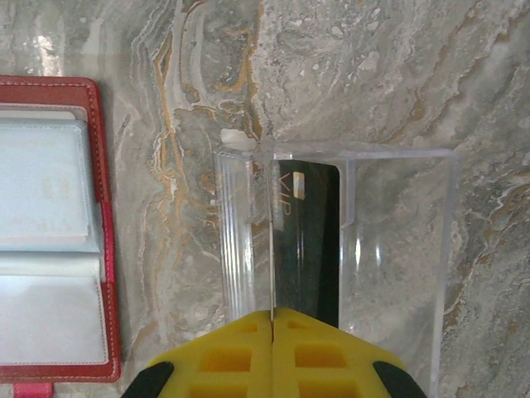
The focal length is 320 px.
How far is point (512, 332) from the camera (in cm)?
18.8
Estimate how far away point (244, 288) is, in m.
0.174
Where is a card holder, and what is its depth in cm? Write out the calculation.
Pixel: (60, 336)
Edge pixels: (60, 78), (60, 381)
Apparent span = 381 − 78 = 303 px
True span ≈ 15.7 cm
Depth = focal length × true span ÷ apparent span = 320 × 15.7 ÷ 303 = 16.6 cm
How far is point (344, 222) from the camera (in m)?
0.168
